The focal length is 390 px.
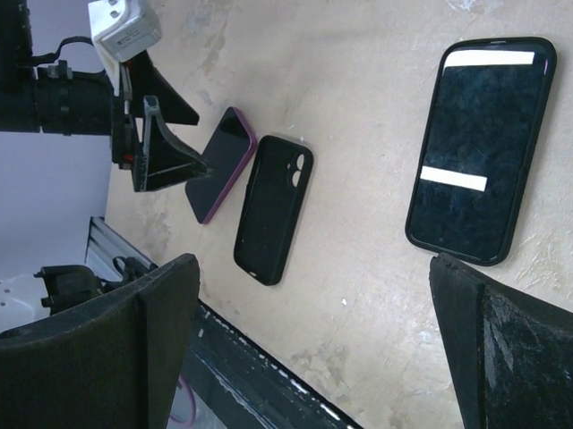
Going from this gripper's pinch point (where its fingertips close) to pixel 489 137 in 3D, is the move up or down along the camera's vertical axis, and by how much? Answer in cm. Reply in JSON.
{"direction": "up", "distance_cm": 7.0}

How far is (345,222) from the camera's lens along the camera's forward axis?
1.152 feet

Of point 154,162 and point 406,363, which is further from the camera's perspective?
point 154,162

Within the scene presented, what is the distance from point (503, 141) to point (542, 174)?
0.105 ft

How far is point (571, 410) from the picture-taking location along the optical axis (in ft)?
0.206

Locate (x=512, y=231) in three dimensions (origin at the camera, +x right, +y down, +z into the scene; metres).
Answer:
(0.148, 0.011, 0.242)

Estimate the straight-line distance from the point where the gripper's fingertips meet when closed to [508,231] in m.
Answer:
0.163

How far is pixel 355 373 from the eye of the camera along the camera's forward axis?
1.109 feet

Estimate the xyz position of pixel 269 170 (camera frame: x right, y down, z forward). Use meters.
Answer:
(-0.017, -0.047, 0.420)

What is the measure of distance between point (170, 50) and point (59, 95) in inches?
11.52

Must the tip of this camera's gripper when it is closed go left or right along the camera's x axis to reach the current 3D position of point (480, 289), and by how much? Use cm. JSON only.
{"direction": "right", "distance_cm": 4.1}

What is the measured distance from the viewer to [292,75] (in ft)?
1.333

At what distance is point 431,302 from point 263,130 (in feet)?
0.844

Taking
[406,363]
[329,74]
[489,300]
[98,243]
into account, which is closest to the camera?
[489,300]

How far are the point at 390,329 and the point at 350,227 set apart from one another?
9.4 cm

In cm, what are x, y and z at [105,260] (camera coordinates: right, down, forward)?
(-33.7, 8.7, 75.3)

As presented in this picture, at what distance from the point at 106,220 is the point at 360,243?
1.934ft

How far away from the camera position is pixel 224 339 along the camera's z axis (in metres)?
0.475

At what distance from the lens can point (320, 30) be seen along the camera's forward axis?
37.8 centimetres

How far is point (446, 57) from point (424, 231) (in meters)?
0.128

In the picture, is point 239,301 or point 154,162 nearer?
point 154,162

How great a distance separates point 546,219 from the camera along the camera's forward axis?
0.765ft

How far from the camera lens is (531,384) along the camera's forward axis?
0.245 ft

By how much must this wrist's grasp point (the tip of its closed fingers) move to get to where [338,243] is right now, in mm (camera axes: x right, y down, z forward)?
(38, 9, 206)

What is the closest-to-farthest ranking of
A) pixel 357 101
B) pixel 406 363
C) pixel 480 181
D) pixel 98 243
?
1. pixel 480 181
2. pixel 406 363
3. pixel 357 101
4. pixel 98 243

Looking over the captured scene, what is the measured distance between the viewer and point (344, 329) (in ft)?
1.143

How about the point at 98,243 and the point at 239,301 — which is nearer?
the point at 239,301
